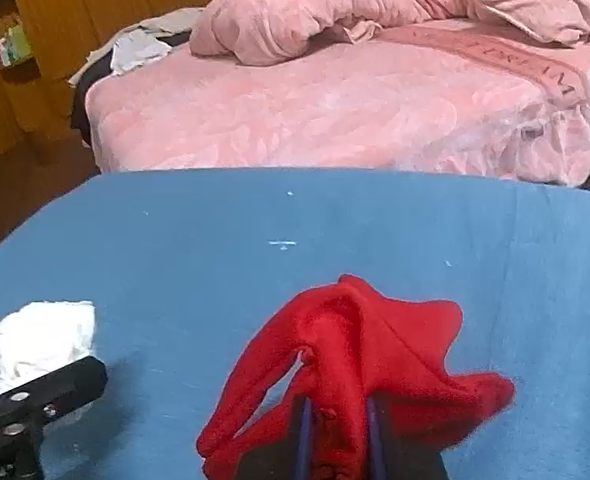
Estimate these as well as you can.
(1) Quick one: depth of the point at (531, 418) in cm? Leave out the unit.
Solution: 18.3
(2) What's the front-to-back distance from the point at (322, 262) to the point at (564, 164), relative to the camera in cm? Leave out the unit.
Solution: 41.3
(3) Can you tell me which is farther away, the point at (481, 15) or the point at (260, 144)?
Solution: point at (481, 15)
(4) the depth at the point at (363, 266) in cm? Leave out the unit.
Solution: 29.8
(5) How far away from the viewer does the point at (14, 97) sit in cm? Leave out the unit.
Solution: 271.9
(6) Please give distance of the point at (14, 97) from the point at (322, 262). Answer in cm. Leave out the unit.
Solution: 324.2
